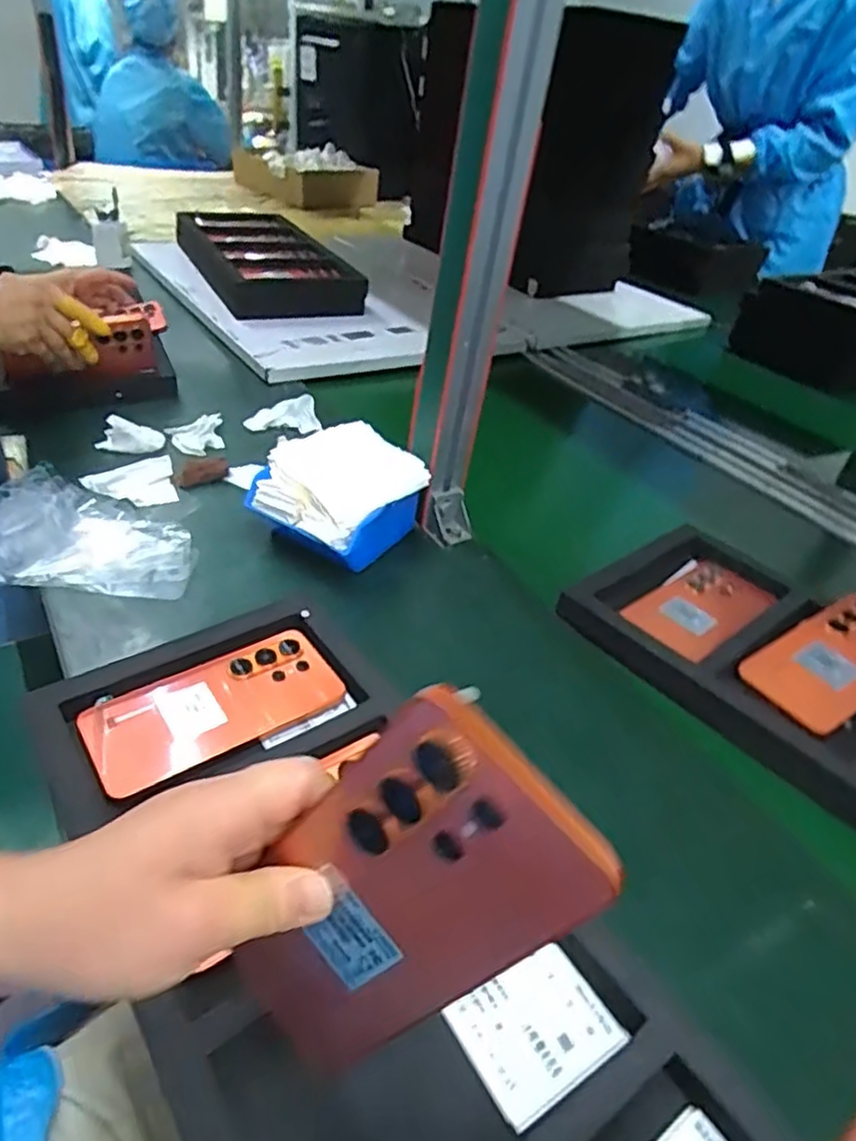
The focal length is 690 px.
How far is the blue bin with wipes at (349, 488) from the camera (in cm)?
64.8
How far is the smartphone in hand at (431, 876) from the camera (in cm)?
23.7
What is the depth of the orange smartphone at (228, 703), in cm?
48.4
